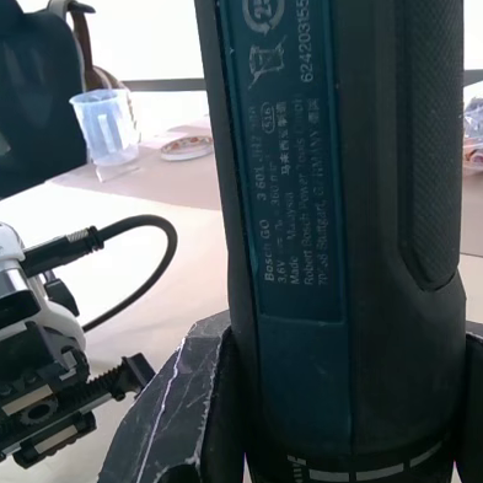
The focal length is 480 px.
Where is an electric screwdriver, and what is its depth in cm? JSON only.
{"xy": [334, 75], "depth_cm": 5.7}
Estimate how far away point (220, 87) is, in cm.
6.2
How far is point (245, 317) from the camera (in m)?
0.070
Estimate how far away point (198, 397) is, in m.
0.064
